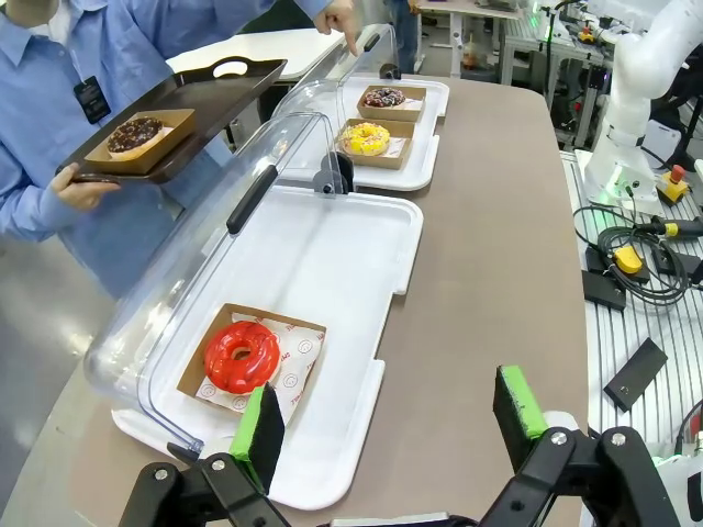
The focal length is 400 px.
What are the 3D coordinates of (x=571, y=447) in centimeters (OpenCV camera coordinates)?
(6.3, 5.1, 9.4)

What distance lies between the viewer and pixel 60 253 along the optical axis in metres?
1.944

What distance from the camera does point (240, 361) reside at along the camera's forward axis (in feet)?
1.413

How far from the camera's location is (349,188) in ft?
2.097

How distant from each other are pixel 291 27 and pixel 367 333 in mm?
1697

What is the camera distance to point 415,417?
413mm

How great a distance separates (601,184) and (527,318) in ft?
1.944

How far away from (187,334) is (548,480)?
491 millimetres

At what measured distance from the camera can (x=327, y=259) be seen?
1.865 ft

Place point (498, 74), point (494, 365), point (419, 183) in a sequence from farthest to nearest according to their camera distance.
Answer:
point (498, 74)
point (419, 183)
point (494, 365)

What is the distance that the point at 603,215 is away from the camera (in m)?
0.802

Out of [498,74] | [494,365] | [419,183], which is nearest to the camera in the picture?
[494,365]

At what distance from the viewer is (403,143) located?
75.6 cm

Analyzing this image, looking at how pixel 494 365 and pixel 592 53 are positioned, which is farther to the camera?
pixel 592 53

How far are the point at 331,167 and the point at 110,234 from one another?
0.413m

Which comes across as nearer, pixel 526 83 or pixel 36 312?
pixel 36 312

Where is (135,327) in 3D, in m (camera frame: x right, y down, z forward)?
(-0.183, 0.050, 0.303)

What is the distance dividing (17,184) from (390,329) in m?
0.644

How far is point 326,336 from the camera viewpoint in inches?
19.13

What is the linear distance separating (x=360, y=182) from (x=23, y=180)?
58.9 centimetres

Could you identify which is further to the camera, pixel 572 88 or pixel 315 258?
pixel 572 88

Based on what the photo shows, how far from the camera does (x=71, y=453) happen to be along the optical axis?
3.849 feet

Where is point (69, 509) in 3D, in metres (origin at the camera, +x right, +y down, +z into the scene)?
(-1.053, 0.904, 1.019)
